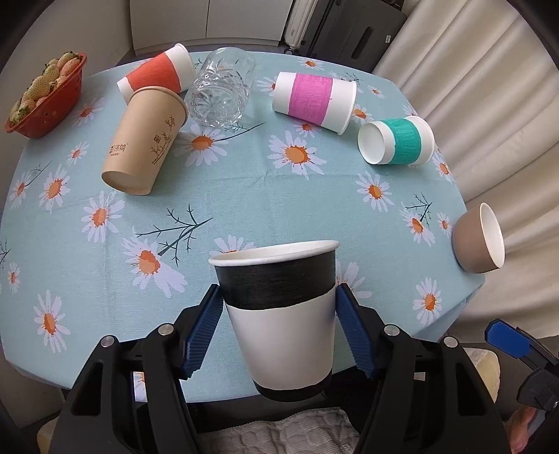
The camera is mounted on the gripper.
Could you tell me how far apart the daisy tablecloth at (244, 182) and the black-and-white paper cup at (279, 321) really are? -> 15 cm
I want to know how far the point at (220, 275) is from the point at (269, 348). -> 4 cm
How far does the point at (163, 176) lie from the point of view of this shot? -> 19 cm
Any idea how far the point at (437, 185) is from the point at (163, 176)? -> 39 cm
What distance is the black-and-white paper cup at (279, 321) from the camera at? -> 9 cm
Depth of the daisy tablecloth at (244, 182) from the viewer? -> 20 cm
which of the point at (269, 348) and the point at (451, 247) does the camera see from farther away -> the point at (451, 247)
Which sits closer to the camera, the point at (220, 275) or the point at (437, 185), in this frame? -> the point at (220, 275)
